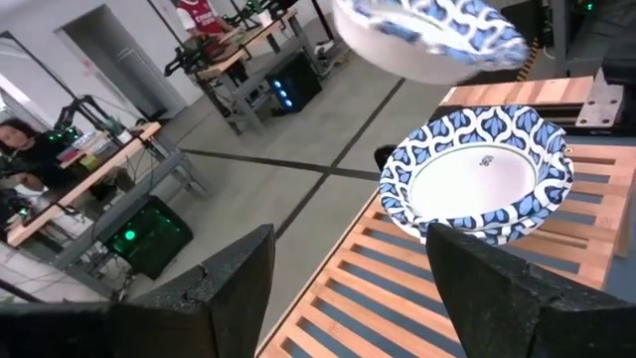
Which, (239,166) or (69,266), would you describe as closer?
(69,266)

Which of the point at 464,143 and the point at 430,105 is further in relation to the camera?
the point at 430,105

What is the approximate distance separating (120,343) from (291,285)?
192.3cm

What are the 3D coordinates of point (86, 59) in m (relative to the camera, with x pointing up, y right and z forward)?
(1.826, -3.463, 4.704)

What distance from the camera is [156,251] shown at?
2693 mm

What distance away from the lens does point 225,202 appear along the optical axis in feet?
9.986

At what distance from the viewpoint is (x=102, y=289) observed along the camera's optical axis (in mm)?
2772

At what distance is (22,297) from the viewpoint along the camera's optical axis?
9.164 feet

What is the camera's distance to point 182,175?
133.14 inches

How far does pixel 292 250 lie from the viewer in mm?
2088

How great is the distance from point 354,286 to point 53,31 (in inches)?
237.33

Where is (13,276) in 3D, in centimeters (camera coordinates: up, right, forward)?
(-82.3, -269.1, 278.7)

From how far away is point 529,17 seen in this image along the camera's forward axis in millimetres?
1968

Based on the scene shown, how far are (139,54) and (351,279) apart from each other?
19.687 ft

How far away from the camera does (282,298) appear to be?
5.985 ft

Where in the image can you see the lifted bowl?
[428,37]

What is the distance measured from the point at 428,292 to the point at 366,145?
2348mm
